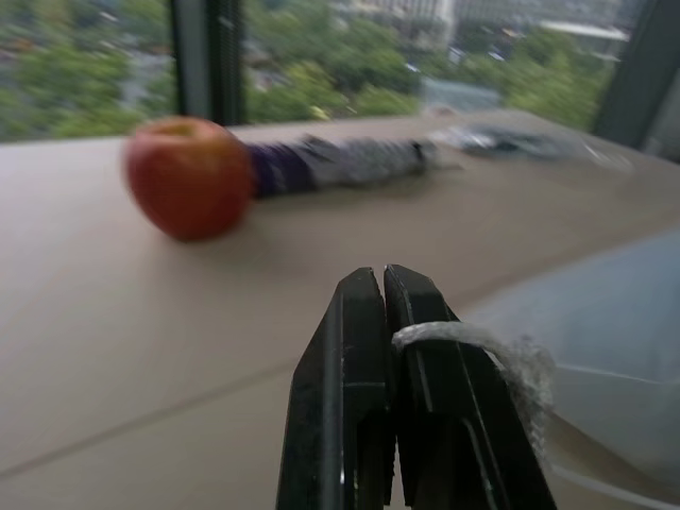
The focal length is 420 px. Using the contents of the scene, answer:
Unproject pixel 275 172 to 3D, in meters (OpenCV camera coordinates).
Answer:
(-0.057, -0.075, 0.374)

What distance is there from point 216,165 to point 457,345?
0.261 m

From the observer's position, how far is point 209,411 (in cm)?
20.1

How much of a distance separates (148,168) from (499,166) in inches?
17.29

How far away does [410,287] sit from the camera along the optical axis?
7.9cm

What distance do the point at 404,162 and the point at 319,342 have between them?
390mm

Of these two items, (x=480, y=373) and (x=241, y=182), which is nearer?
(x=480, y=373)

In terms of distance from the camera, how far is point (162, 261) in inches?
11.84

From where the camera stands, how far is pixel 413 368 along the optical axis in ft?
0.203

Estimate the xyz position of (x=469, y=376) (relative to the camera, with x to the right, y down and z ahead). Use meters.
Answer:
(0.019, 0.018, 0.061)

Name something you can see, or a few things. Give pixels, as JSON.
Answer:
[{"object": "white cord", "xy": [468, 338]}]

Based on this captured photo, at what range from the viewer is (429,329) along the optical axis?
67 mm

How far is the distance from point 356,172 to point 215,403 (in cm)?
26.8

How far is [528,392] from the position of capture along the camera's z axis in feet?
0.230

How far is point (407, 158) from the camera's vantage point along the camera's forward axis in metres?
0.439

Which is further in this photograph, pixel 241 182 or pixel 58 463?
pixel 241 182

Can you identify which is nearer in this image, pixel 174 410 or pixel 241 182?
pixel 174 410

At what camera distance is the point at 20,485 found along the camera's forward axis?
0.167 meters
